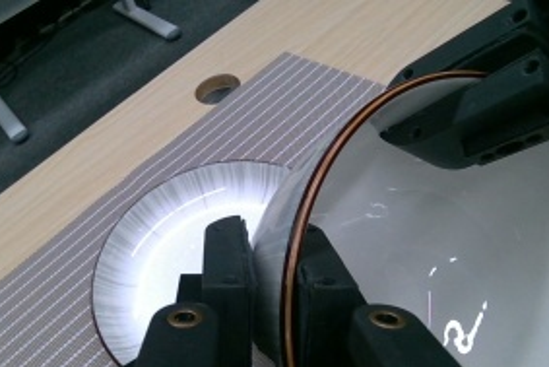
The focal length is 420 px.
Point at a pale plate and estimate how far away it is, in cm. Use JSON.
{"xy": [154, 255], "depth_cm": 32.7}
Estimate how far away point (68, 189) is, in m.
0.412
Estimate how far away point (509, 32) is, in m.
0.092
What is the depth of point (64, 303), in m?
0.333
